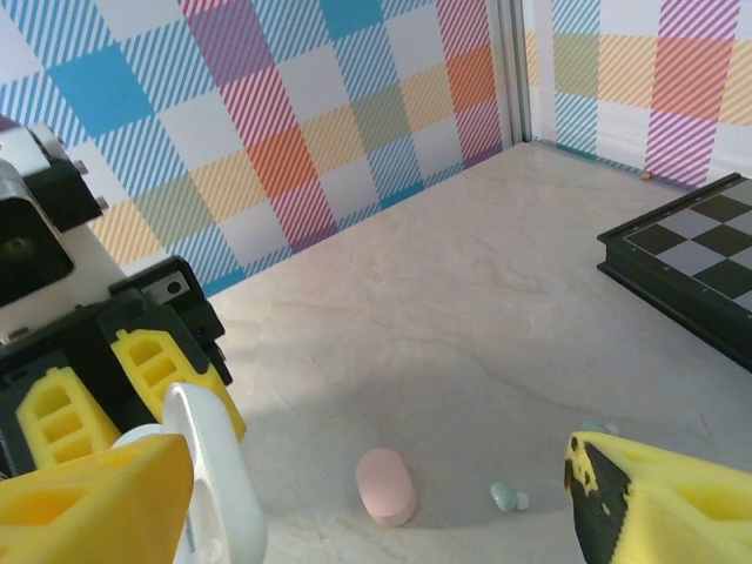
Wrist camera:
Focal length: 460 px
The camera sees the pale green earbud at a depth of 33.3 centimetres.
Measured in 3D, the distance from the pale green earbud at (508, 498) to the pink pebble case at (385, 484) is 9.1 centimetres.
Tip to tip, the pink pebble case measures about 6.0 centimetres.
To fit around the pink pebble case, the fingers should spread 4.1 centimetres.
